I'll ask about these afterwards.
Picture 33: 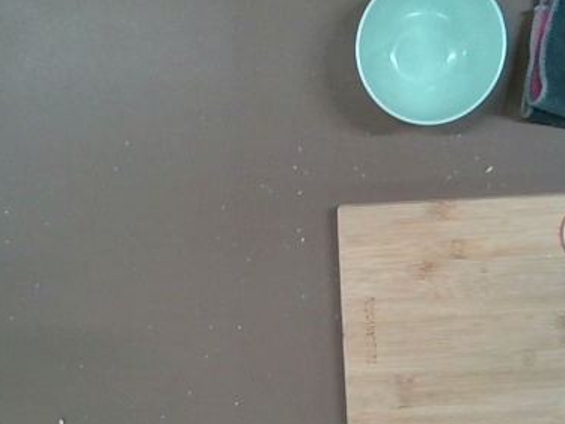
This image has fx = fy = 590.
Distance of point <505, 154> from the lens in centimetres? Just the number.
53.1
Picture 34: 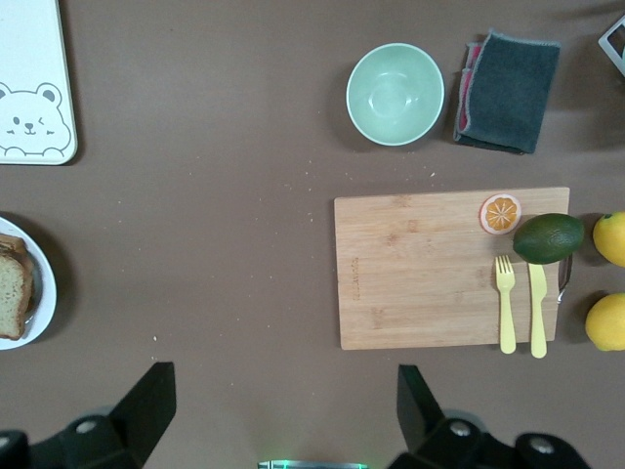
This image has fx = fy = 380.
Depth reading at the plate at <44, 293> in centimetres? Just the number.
56.9
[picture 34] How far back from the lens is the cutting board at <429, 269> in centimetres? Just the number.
55.4
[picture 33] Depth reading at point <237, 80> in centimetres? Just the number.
54.2
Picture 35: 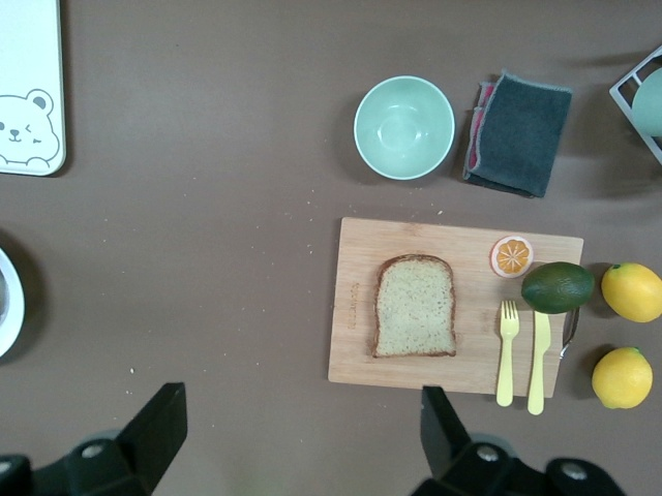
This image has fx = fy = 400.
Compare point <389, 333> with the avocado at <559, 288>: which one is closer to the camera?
avocado at <559, 288>
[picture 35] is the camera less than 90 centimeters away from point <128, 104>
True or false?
True.
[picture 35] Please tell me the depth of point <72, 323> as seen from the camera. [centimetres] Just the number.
58.1
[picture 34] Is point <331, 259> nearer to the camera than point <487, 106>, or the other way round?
point <487, 106>
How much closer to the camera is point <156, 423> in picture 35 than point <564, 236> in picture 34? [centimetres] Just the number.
34.6
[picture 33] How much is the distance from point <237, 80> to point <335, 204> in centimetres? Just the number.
14.3
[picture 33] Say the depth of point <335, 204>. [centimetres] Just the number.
55.0
